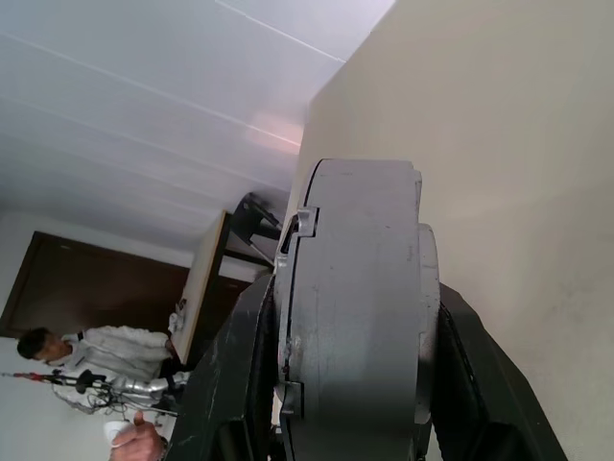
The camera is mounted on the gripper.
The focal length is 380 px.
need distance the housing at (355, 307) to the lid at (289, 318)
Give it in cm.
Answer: 1.2
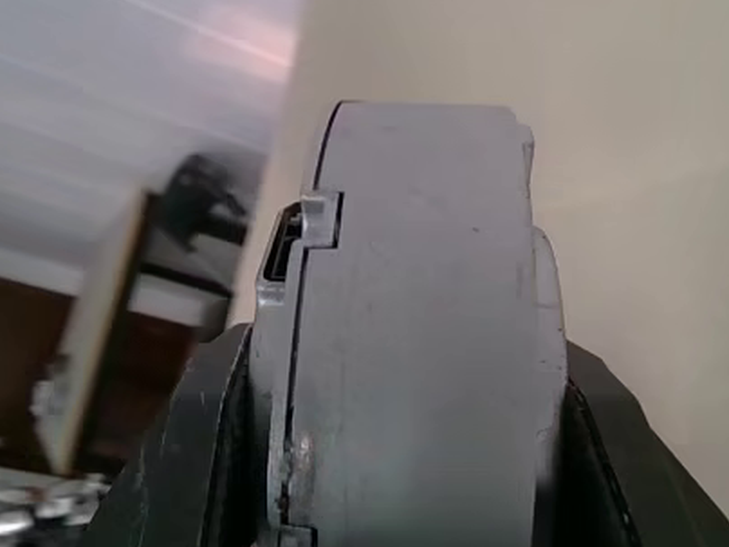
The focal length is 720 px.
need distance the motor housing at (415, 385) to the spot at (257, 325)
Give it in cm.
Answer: 1.9
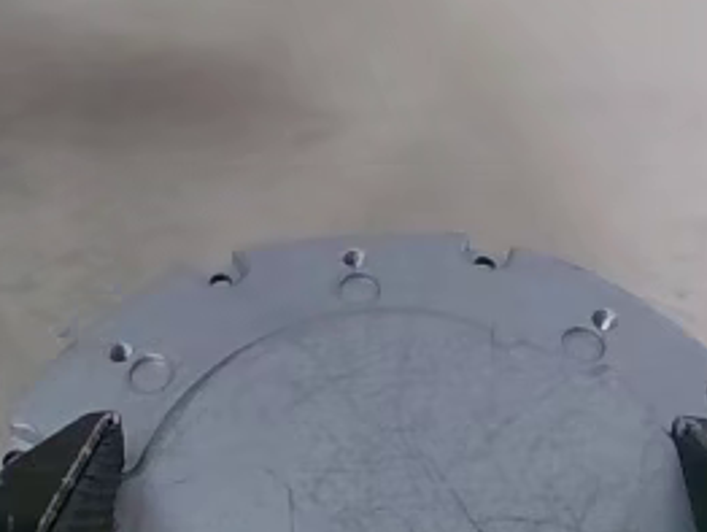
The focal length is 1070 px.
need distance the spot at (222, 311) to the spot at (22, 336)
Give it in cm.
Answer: 7.3
